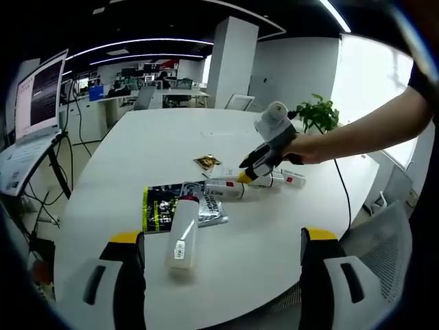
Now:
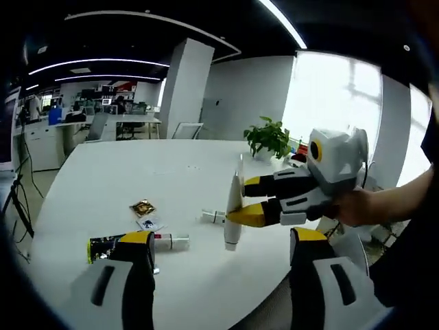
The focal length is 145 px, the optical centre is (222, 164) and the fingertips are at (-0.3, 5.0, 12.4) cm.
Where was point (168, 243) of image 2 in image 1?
[240, 191]
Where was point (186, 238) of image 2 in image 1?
[257, 189]
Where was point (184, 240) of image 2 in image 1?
[255, 190]
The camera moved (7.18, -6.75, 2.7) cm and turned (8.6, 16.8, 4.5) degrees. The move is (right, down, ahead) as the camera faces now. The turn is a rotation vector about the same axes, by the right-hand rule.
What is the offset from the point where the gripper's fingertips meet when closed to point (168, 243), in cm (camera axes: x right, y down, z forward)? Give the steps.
Same point in image 1: (240, 191)
Lens distortion: too large to triangulate
Estimated depth ≈ 26.1 cm
Right of the camera ≈ -11.6 cm
Down from the camera ≈ 16.7 cm
From the fingertips = (right, down, depth) − fingertips = (-11.6, 16.7, 26.1) − (-0.3, 5.0, 12.4) = (-11.3, 11.7, 13.7) cm
Would closing now pinch that exact spot? no
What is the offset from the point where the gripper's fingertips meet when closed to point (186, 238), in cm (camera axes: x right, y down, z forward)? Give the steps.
Same point in image 1: (257, 189)
Lens distortion: too large to triangulate
Estimated depth ≈ 28.6 cm
Right of the camera ≈ -8.0 cm
Down from the camera ≈ 16.3 cm
From the fingertips = (right, down, depth) − fingertips = (-8.0, 16.3, 28.6) − (-0.3, 5.0, 12.4) = (-7.7, 11.3, 16.2) cm
Would closing now pinch that exact spot? no
